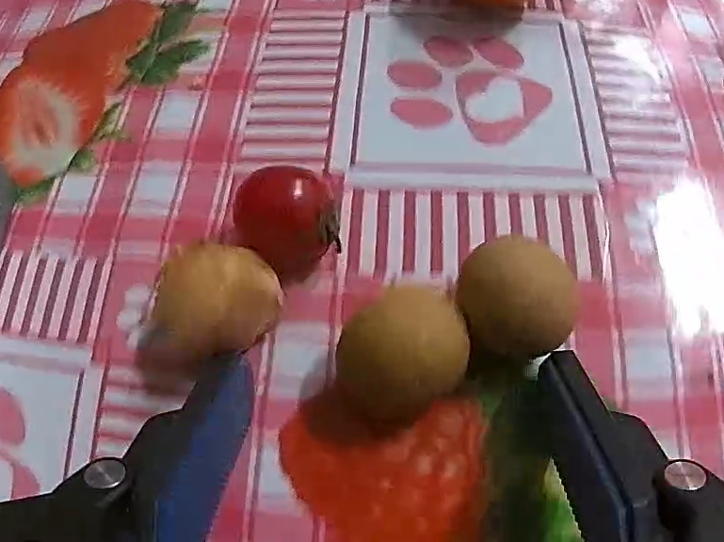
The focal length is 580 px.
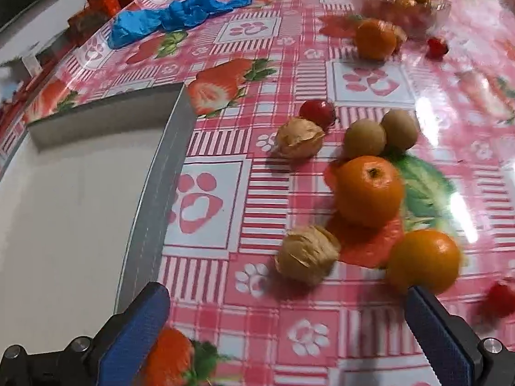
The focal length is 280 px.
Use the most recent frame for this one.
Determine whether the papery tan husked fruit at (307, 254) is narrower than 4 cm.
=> Yes.
